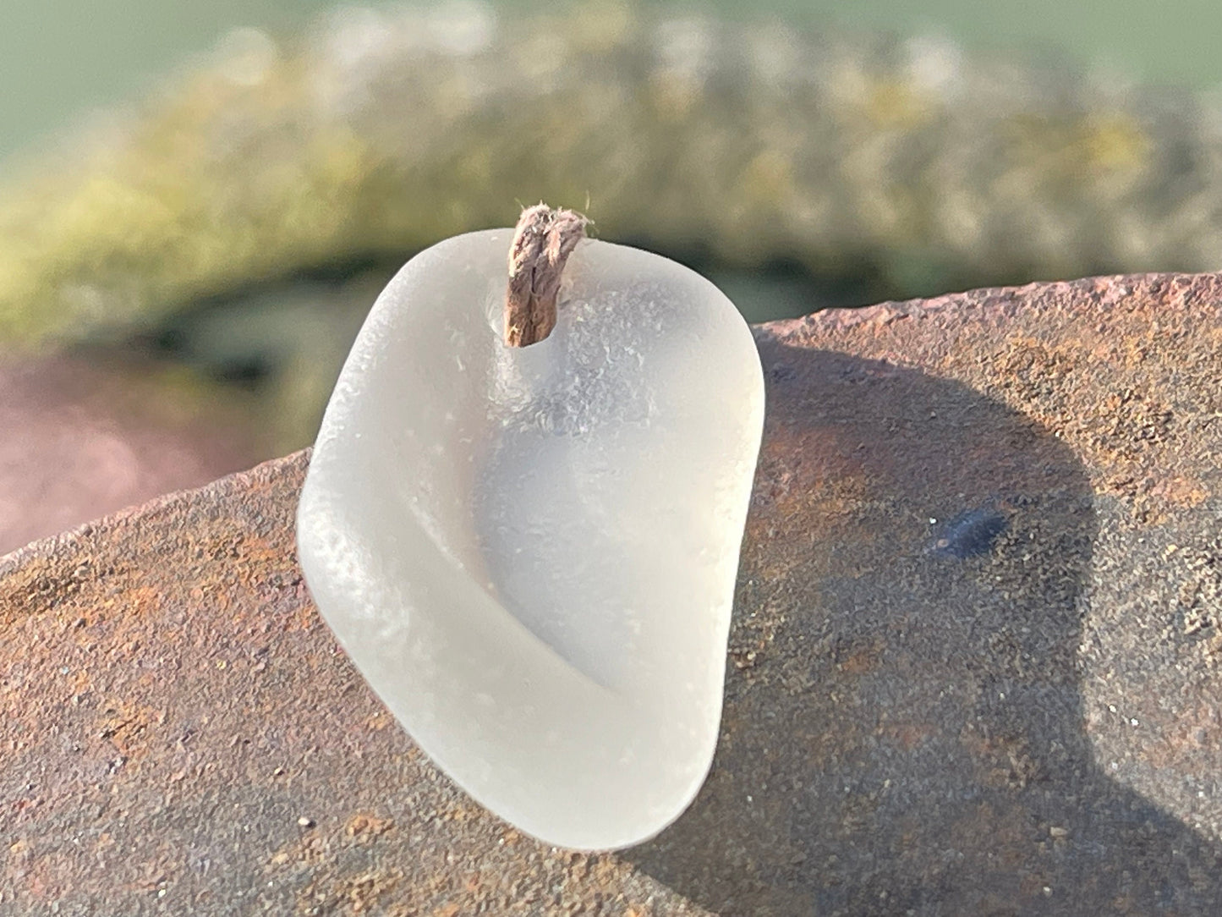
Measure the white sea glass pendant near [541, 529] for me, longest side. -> 2.6 centimeters
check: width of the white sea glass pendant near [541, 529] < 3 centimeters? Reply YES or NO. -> YES
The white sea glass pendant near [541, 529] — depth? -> 7.8 centimeters
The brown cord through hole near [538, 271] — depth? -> 7.9 centimeters
